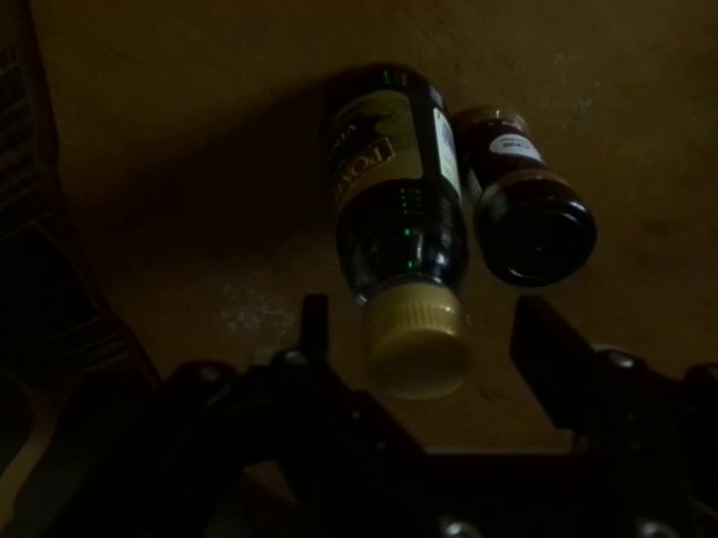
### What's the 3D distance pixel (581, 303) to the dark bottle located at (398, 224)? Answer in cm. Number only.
27.9

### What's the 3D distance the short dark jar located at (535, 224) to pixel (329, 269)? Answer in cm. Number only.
18.5

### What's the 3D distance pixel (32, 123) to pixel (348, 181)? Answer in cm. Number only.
24.2

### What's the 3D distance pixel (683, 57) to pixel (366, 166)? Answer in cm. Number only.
21.7

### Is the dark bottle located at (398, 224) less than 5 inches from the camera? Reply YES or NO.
NO

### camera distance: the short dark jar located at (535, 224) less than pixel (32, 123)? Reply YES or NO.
YES

